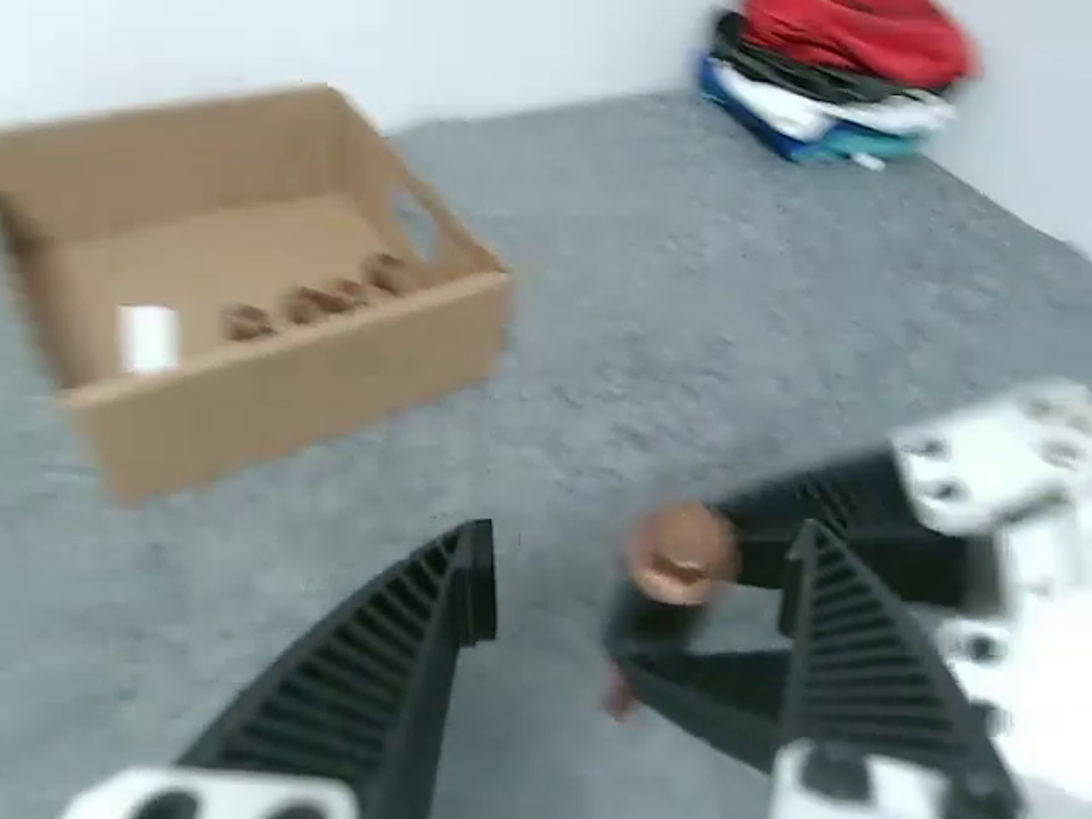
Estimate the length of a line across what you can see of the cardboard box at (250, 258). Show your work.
True size ≈ 20.4 cm
Opposite edges: (35, 329), (437, 198)
Size in pixels = √((437 - 35)² + (329 - 198)²) = 423 px
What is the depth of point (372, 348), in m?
0.334
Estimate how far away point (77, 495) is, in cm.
31.8
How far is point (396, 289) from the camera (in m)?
0.423
